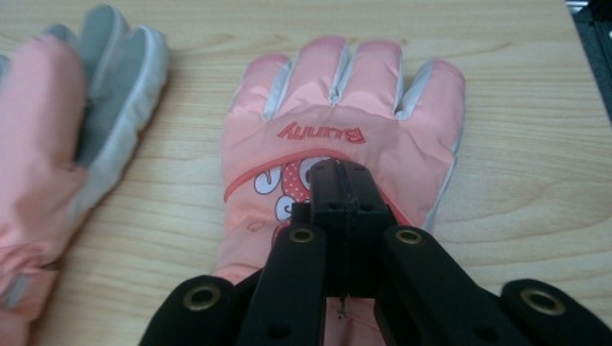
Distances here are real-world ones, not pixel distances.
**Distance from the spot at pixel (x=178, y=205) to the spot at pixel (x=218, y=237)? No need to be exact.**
29 mm

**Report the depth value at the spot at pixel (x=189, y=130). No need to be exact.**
187 mm

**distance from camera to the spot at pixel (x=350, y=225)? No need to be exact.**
79 mm

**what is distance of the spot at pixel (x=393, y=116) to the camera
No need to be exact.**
151 mm

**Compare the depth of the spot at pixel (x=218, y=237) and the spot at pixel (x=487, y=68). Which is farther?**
the spot at pixel (x=487, y=68)

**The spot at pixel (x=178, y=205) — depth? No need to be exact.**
167 mm

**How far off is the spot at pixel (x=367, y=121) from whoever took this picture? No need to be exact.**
143 mm

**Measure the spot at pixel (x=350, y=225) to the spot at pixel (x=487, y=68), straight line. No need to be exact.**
171 mm

